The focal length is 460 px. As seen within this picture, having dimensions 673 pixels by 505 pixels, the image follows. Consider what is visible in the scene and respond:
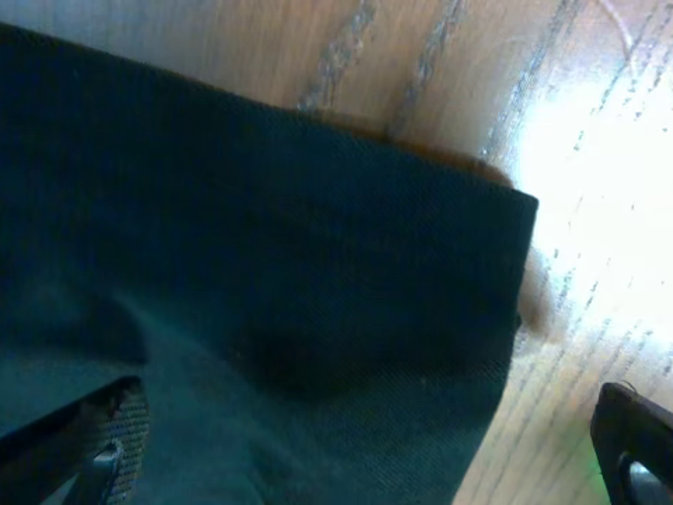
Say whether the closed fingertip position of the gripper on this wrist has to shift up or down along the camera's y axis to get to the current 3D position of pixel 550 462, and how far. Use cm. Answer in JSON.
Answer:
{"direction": "down", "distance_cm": 2.6}

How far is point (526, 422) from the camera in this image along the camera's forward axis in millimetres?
119

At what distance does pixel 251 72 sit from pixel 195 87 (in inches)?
0.42

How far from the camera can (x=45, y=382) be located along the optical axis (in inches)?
4.44

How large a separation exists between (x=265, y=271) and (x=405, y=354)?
0.036m

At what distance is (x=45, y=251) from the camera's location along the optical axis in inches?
3.84

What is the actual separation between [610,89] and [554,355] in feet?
0.205

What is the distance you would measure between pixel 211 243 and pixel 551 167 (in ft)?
0.231

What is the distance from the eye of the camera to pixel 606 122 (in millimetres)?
82

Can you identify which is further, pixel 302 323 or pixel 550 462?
pixel 550 462

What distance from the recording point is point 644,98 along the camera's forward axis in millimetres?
80

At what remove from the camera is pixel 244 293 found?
0.100 meters

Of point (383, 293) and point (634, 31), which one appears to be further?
point (383, 293)

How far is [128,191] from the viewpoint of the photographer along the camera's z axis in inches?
3.63

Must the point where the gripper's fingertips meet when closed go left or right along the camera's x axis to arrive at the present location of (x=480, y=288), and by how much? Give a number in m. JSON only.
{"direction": "right", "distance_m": 0.024}

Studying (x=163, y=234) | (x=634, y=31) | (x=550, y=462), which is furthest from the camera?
(x=550, y=462)

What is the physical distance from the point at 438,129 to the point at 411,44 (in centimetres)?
1.6

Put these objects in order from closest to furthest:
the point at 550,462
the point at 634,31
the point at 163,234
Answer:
the point at 634,31 → the point at 163,234 → the point at 550,462

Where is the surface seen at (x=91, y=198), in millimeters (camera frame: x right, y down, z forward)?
(-48, -11, 93)

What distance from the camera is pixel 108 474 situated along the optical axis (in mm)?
85

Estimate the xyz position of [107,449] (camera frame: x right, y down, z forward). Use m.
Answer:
(-0.041, 0.035, 0.084)

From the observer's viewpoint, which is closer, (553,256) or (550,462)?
(553,256)

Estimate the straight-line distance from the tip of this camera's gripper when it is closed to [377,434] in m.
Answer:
0.018

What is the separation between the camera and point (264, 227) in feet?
0.310

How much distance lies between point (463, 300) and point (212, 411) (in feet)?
0.225

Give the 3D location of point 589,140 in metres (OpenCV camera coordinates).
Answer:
(0.049, -0.022, 0.084)

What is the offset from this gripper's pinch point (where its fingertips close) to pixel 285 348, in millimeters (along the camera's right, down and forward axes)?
(-18, -13, 10)
